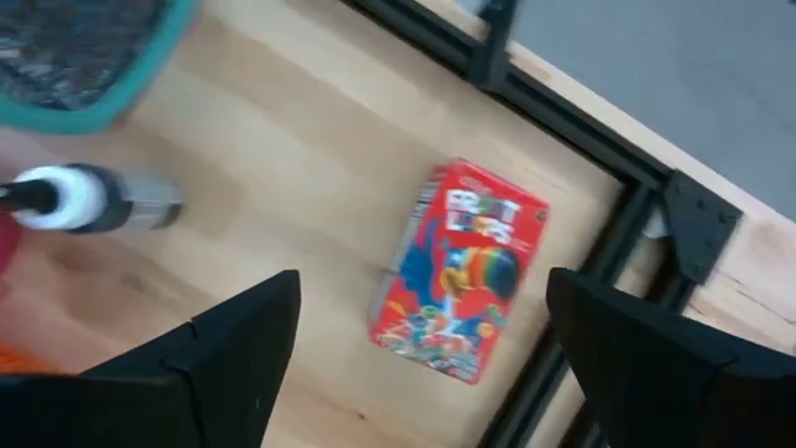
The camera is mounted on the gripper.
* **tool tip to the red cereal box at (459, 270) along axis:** 12.2 centimeters.
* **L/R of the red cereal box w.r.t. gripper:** Right.
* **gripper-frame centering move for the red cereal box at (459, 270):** Right by 2.7 centimeters and down by 5.8 centimeters.
